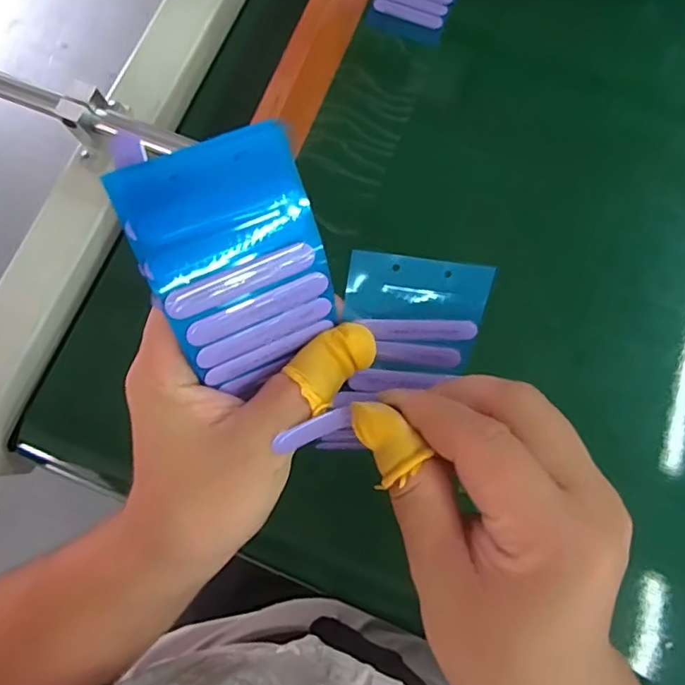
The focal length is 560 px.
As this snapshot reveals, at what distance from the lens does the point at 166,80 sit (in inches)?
14.84

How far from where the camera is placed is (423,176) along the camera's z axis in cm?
70.0

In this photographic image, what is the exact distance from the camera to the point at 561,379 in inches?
25.18

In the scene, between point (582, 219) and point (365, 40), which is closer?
point (365, 40)

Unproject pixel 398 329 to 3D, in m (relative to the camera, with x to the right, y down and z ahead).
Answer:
(0.023, -0.006, 0.223)

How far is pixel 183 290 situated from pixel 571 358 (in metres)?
0.552

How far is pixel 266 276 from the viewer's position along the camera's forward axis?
0.618 feet

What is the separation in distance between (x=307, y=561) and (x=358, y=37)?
0.378m

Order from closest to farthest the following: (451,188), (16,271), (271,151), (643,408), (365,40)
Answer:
(271,151), (16,271), (365,40), (643,408), (451,188)

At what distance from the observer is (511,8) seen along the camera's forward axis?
585mm

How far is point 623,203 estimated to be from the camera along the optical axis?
1.929ft

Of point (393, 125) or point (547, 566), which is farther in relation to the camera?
point (393, 125)

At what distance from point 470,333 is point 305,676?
0.200m

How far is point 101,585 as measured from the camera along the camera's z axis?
0.234 metres

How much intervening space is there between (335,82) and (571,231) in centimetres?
37.1

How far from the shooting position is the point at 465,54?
2.131 feet

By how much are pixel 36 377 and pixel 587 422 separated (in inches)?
20.87

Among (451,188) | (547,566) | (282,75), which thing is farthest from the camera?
(451,188)

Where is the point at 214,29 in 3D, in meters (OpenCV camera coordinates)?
(-0.092, -0.226, 0.394)

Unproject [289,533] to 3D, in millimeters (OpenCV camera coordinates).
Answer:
(-37, 137, 413)

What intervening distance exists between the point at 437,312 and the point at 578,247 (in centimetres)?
48.3

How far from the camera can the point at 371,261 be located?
206 millimetres

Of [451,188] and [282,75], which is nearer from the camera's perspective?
[282,75]
